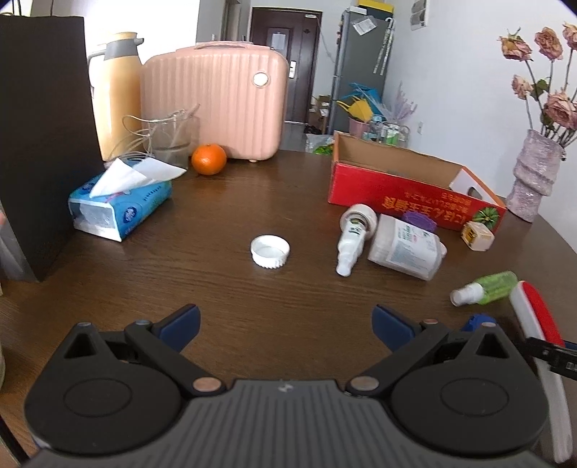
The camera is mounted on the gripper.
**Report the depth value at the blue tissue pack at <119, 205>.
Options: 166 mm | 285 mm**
285 mm

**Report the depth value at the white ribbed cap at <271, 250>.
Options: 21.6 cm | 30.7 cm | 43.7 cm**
30.7 cm

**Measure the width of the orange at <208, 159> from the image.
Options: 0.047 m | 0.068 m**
0.068 m

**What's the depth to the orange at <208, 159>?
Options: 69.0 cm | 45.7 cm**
45.7 cm

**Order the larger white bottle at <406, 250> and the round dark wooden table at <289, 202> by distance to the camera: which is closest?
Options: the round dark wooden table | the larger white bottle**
the larger white bottle

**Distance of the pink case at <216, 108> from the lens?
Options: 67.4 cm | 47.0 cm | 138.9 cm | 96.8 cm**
47.0 cm

